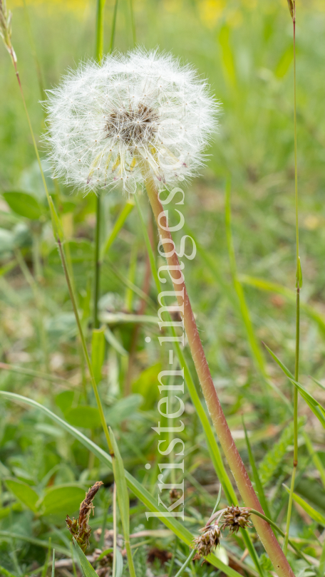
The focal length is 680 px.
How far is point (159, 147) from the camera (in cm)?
17.3
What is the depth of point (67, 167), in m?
0.183
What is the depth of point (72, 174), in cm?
18.3
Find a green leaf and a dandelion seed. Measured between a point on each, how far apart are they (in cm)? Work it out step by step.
Green leaf: pixel (120, 488), depth ≈ 16.5 cm
Dandelion seed: pixel (129, 122), depth ≈ 17.1 cm
Difference in the image plane ≈ 9.1 cm
Depth difference = 17.1 - 16.5 = 0.6 cm
Distance = sqrt(difference in the image plane^2 + depth difference^2) = sqrt(9.1^2 + 0.6^2) = 9.1 cm
